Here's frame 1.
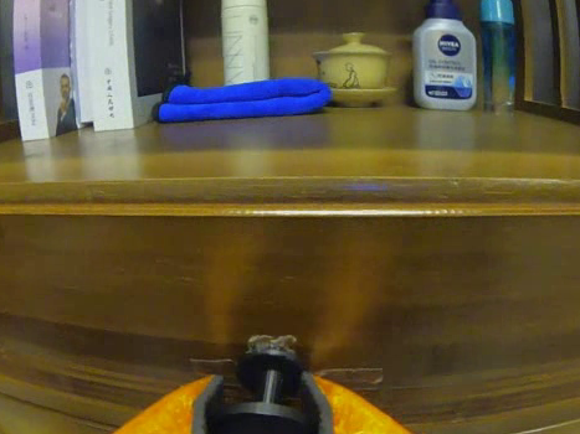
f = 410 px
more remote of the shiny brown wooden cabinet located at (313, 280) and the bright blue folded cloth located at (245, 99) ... The bright blue folded cloth.
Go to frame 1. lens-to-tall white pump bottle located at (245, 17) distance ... 31.5 centimetres.
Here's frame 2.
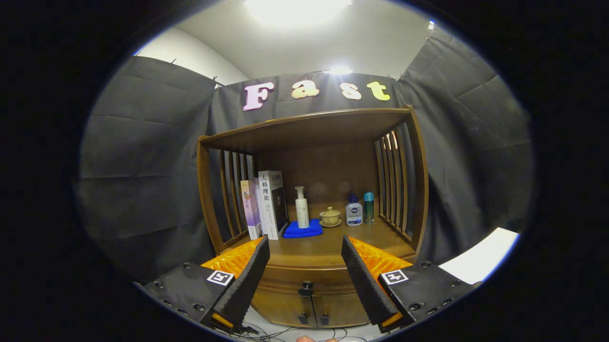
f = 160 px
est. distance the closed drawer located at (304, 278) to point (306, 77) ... 165.3 centimetres.
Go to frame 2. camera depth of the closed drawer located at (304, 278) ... 28.6 centimetres.
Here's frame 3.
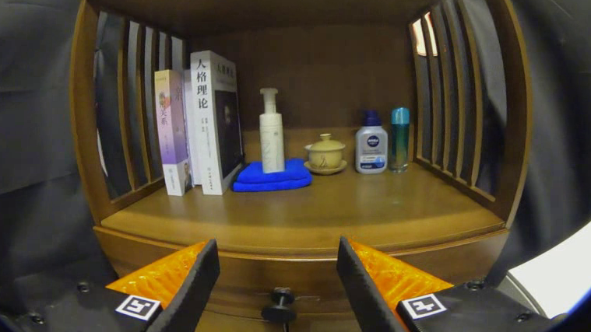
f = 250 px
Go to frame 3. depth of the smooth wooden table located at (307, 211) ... 32.9 centimetres.
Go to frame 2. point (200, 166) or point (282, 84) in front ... Point (200, 166).
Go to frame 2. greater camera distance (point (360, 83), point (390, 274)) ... Point (360, 83).
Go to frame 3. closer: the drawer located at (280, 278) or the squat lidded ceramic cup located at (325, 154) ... The drawer.
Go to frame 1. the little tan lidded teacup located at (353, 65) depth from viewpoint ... 33.3 centimetres.
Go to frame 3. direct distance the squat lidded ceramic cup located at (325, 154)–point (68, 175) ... 80.6 centimetres.
